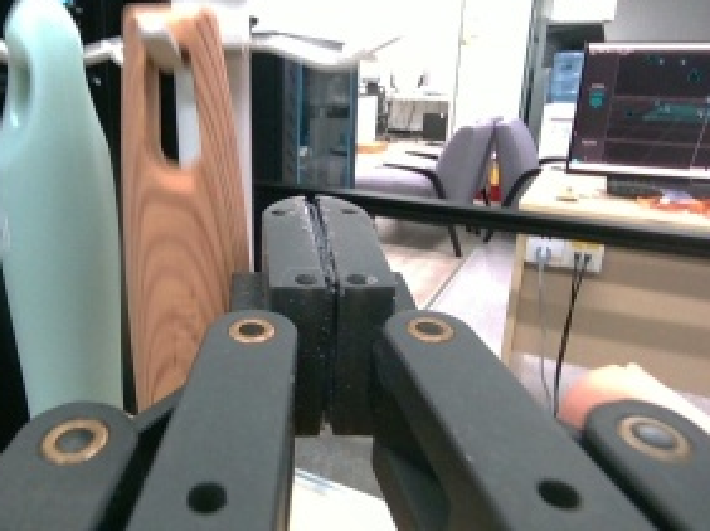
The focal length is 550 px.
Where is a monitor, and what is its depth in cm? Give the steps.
Position in the image: (691, 104)
Edges: (691, 44), (691, 167)
Span in pixels = 167 - 44 = 123 px
Actual span ≈ 31.7 cm
Depth = focal length · actual span / span in pixels = 550 · 31.7 / 123 = 141.7 cm
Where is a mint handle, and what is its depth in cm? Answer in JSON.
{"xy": [56, 215], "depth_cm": 11.3}
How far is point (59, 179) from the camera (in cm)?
11.3
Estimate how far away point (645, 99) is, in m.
1.438
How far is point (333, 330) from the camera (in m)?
0.085
